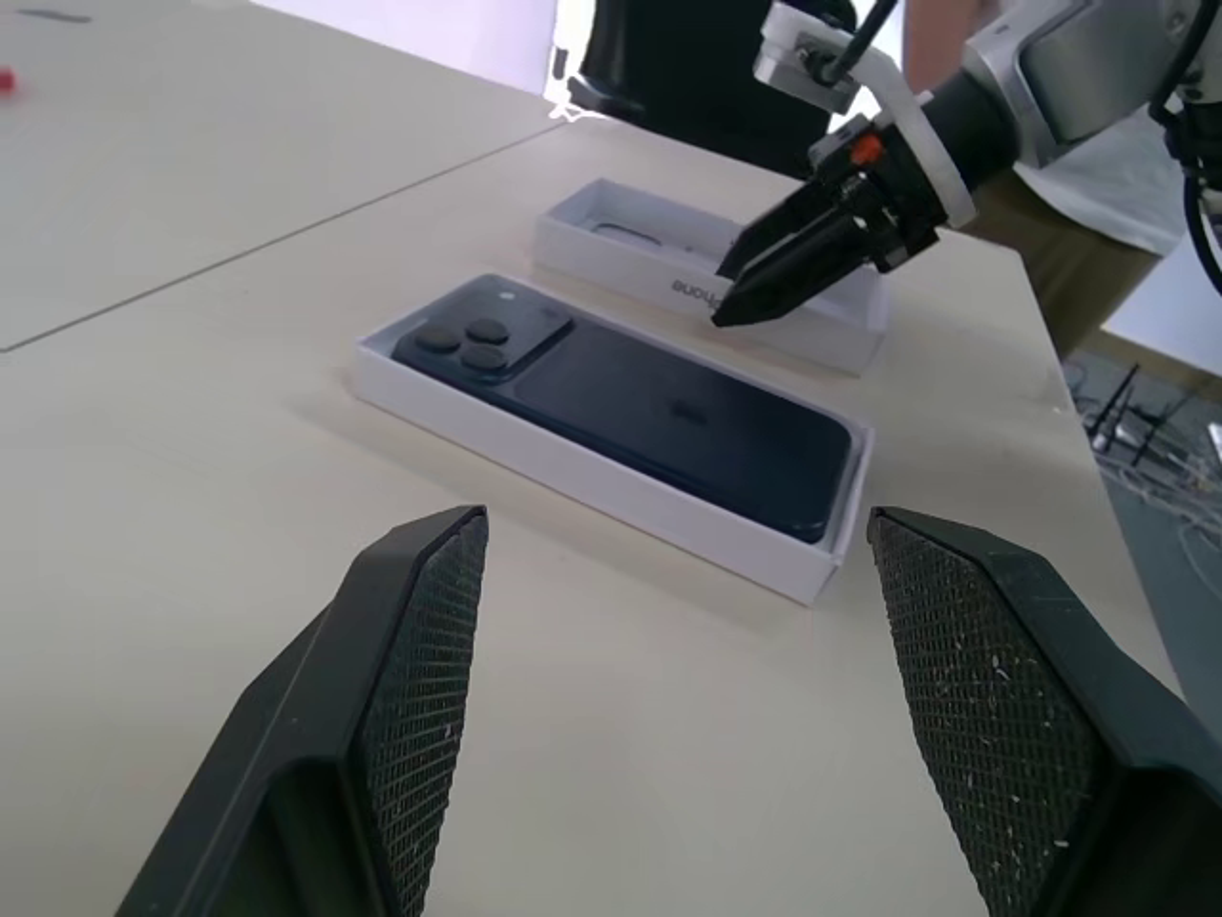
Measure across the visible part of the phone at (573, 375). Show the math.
Real size ≈ 15.8 cm
Edge pixels: (422, 311), (836, 488)
Size in pixels = √((836 - 422)² + (488 - 311)²) = 450 px
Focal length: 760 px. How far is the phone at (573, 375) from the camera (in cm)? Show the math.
Depth = focal length × real size / size in pixels = 760 × 15.8 / 450 = 26.7 cm
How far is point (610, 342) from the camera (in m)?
0.286
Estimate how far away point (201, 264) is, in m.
0.315
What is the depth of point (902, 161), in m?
0.292
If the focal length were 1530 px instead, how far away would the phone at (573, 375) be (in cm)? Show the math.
Depth = focal length × real size / size in pixels = 1530 × 15.8 / 450 = 53.7 cm
